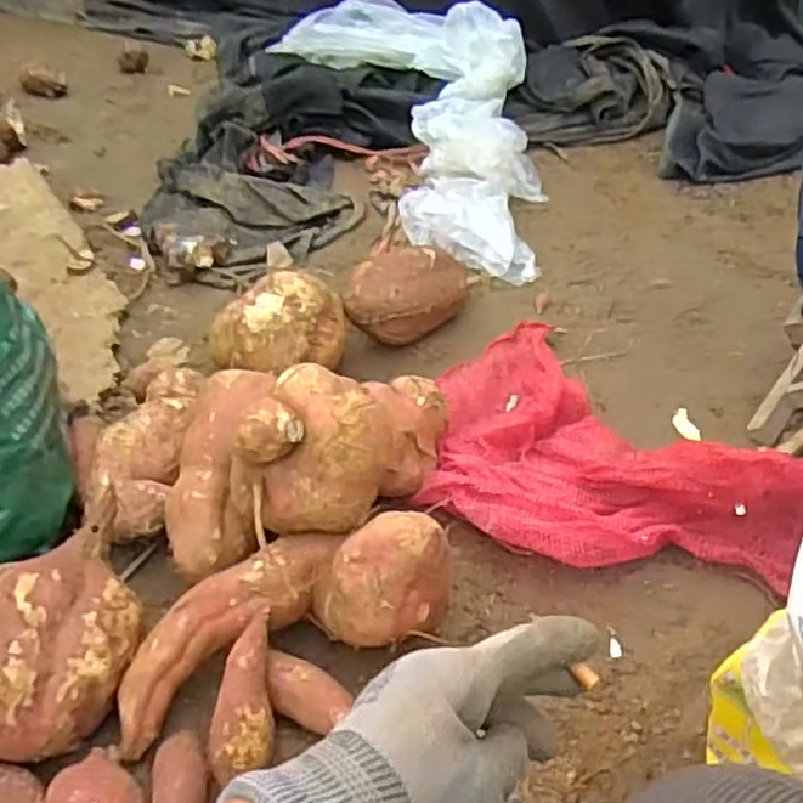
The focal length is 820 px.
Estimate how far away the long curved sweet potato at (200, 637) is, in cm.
78.9
